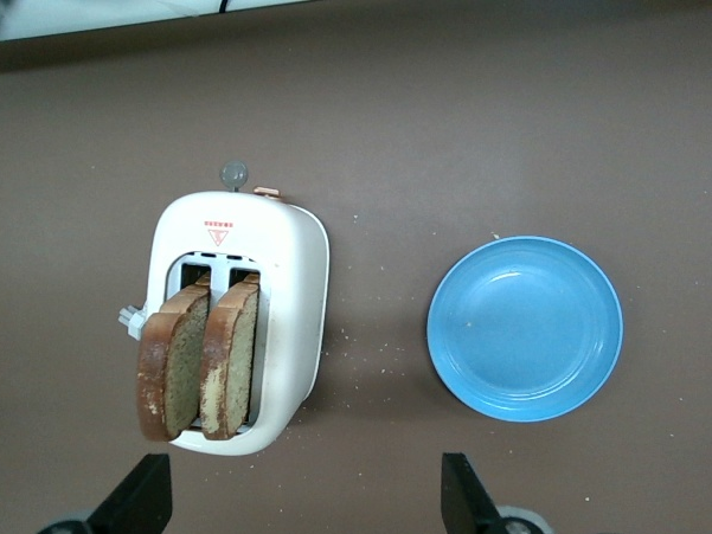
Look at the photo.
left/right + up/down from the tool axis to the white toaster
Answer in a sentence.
Move the gripper 0.023 m to the left and 0.027 m up.
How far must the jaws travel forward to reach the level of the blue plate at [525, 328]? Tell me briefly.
0.331 m from the fingertips.
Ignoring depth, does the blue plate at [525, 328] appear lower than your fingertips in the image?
No.
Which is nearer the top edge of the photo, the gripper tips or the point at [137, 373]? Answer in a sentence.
The point at [137, 373] is nearer the top of the photo than the gripper tips.
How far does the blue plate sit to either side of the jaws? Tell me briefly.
Best guess: 0.213 m to the right.
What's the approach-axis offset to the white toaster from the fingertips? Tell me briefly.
Something like 0.213 m.
